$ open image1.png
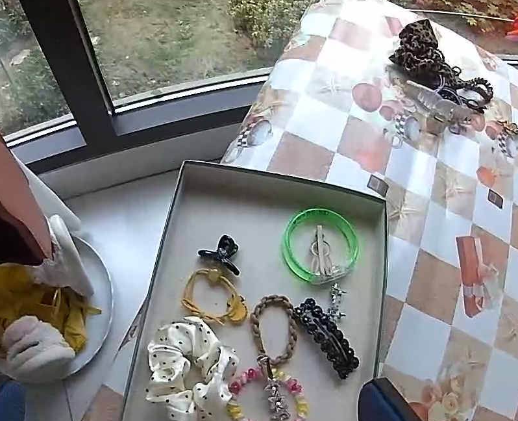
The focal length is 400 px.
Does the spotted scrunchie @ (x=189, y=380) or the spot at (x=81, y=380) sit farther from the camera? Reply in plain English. Depth comparison of the spotted scrunchie @ (x=189, y=380) and the spot at (x=81, y=380): the farther is the spot at (x=81, y=380).
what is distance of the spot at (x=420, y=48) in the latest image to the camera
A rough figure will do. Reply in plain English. The spot at (x=420, y=48) in the latest image sits 52cm from the camera.
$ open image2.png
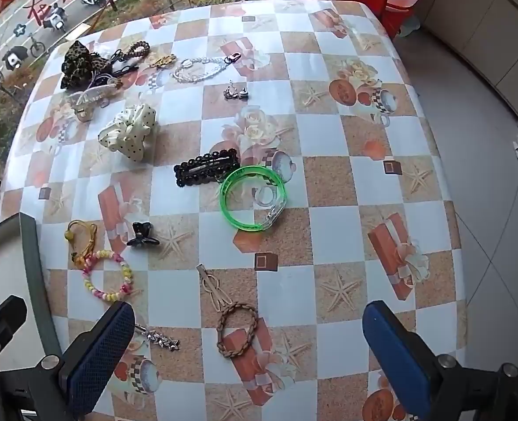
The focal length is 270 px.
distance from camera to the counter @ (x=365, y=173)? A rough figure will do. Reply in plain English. The counter @ (x=365, y=173) appears at a camera distance of 33cm.
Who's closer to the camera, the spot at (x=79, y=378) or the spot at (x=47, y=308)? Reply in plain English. In the depth comparison of the spot at (x=79, y=378) and the spot at (x=47, y=308), the closer one is the spot at (x=79, y=378).
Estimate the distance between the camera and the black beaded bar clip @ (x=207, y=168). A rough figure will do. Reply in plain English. From the lens, the black beaded bar clip @ (x=207, y=168) is about 32cm away.
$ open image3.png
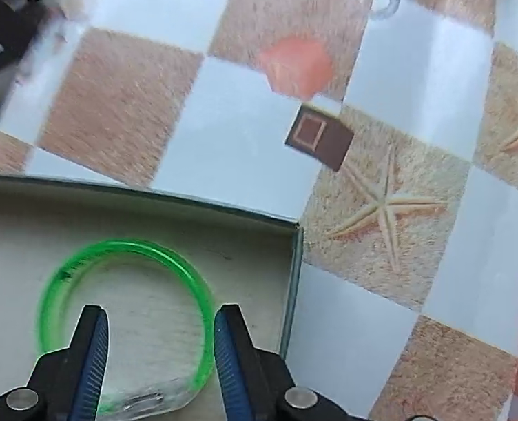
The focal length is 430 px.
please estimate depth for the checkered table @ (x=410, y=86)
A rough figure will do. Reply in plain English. The camera sees the checkered table @ (x=410, y=86) at a depth of 17cm.
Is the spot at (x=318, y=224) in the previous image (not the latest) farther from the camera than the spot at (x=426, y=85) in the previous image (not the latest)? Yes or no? No
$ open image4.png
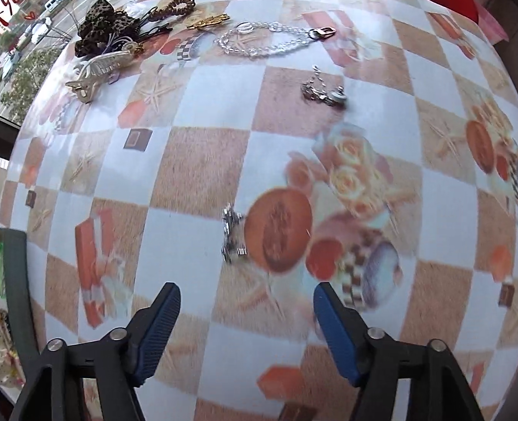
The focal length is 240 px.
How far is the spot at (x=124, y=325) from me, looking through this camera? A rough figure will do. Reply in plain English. The spot at (x=124, y=325) appears at a camera distance of 15cm.
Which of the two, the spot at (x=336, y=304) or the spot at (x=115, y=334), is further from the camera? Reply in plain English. Of the spot at (x=336, y=304) and the spot at (x=115, y=334), the more remote from the camera is the spot at (x=336, y=304).
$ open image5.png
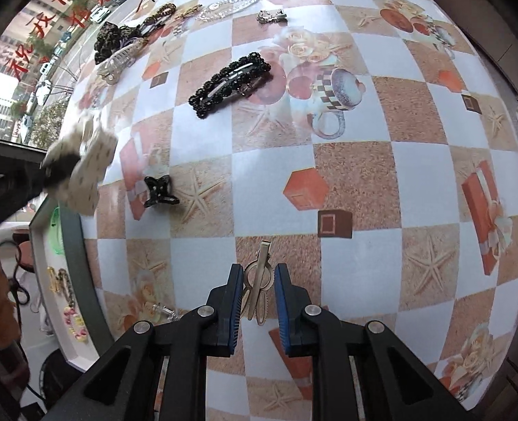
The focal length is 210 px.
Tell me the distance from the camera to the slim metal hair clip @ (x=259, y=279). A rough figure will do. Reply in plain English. The z-distance from the camera to the slim metal hair clip @ (x=259, y=279) is 13cm.
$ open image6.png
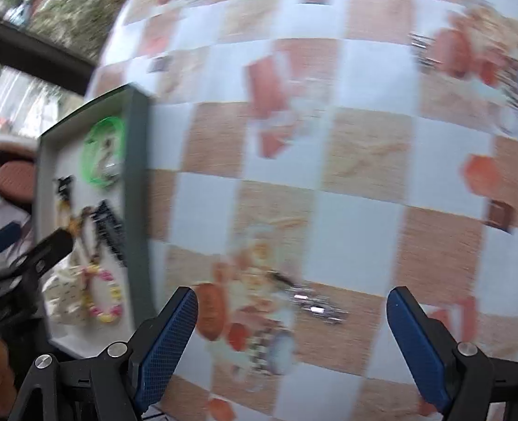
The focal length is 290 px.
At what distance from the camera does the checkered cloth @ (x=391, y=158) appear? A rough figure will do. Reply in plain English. Looking through the camera, the checkered cloth @ (x=391, y=158) is about 19cm away.
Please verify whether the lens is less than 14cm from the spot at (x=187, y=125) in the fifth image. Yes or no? No
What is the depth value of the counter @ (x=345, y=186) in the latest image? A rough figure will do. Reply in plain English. The camera depth at the counter @ (x=345, y=186) in the latest image is 20cm.
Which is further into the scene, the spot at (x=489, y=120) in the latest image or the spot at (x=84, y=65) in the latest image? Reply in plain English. Given the spot at (x=489, y=120) in the latest image and the spot at (x=84, y=65) in the latest image, the farther one from the lens is the spot at (x=84, y=65) in the latest image.
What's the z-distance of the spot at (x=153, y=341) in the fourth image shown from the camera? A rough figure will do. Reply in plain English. The camera depth at the spot at (x=153, y=341) in the fourth image shown is 7cm.
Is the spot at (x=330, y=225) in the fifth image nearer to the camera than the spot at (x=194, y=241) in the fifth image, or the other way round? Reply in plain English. Of the spot at (x=194, y=241) in the fifth image and the spot at (x=330, y=225) in the fifth image, the camera is closer to the spot at (x=330, y=225) in the fifth image.
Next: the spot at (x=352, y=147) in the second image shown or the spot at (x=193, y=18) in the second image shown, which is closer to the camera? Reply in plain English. The spot at (x=352, y=147) in the second image shown and the spot at (x=193, y=18) in the second image shown differ in depth, and the closer of them is the spot at (x=352, y=147) in the second image shown.
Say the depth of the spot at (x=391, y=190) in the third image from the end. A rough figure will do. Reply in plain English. Seen from the camera, the spot at (x=391, y=190) in the third image from the end lies at a depth of 14cm.
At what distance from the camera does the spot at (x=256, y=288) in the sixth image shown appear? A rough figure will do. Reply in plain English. Along the camera's viewing axis, the spot at (x=256, y=288) in the sixth image shown is 22cm out.
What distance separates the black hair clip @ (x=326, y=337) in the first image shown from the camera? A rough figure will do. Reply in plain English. The estimated depth of the black hair clip @ (x=326, y=337) in the first image shown from the camera is 35cm.
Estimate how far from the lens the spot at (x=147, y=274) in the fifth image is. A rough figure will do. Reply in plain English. The spot at (x=147, y=274) in the fifth image lies at roughly 18cm from the camera.
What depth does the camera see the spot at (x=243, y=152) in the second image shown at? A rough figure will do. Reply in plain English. The estimated depth of the spot at (x=243, y=152) in the second image shown from the camera is 34cm.
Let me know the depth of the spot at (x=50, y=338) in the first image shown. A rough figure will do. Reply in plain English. The range from the camera to the spot at (x=50, y=338) in the first image shown is 66cm.
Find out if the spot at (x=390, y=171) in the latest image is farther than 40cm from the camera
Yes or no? No
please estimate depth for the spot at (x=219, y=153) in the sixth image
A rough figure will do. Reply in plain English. Measured from the camera, the spot at (x=219, y=153) in the sixth image is 24cm away.
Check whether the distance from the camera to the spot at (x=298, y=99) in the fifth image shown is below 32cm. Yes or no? Yes
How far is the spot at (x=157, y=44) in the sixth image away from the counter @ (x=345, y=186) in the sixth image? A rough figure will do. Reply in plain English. The segment joining the spot at (x=157, y=44) in the sixth image and the counter @ (x=345, y=186) in the sixth image has a length of 27cm.
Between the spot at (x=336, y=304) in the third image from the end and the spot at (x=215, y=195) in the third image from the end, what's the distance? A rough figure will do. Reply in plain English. Measured point to point, the spot at (x=336, y=304) in the third image from the end and the spot at (x=215, y=195) in the third image from the end are 10cm apart.
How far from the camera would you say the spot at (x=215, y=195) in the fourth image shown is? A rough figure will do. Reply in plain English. The estimated depth of the spot at (x=215, y=195) in the fourth image shown from the camera is 16cm.
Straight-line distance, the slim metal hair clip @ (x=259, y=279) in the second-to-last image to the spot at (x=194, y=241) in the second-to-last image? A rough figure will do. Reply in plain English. The spot at (x=194, y=241) in the second-to-last image lies at a distance from the slim metal hair clip @ (x=259, y=279) in the second-to-last image of about 7cm.
